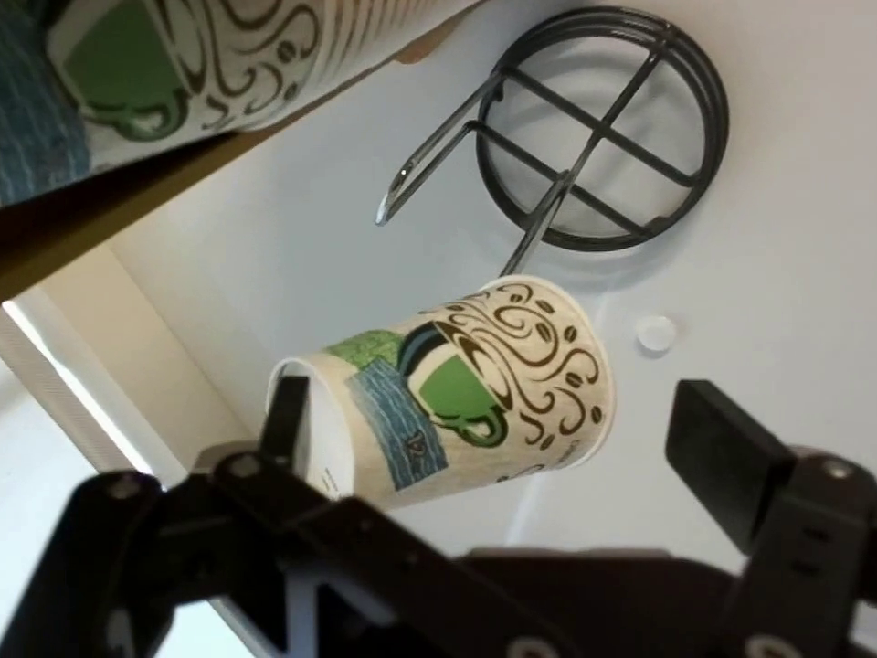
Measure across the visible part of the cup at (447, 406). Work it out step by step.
Physical size ≈ 6.8 cm
Opposite edges: (418, 313), (473, 489)
Apparent size = √((473 − 418)² + (489 − 313)²) = 184 px
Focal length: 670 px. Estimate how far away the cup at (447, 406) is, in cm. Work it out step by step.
Distance from the camera = focal length × physical size / apparent size = 670 × 6.8 / 184 = 24.8 cm
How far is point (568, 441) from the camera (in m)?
0.259
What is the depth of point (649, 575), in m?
0.092
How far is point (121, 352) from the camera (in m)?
0.791
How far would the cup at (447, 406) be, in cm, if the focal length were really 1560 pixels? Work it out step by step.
Distance from the camera = focal length × physical size / apparent size = 1560 × 6.8 / 184 = 57.7 cm
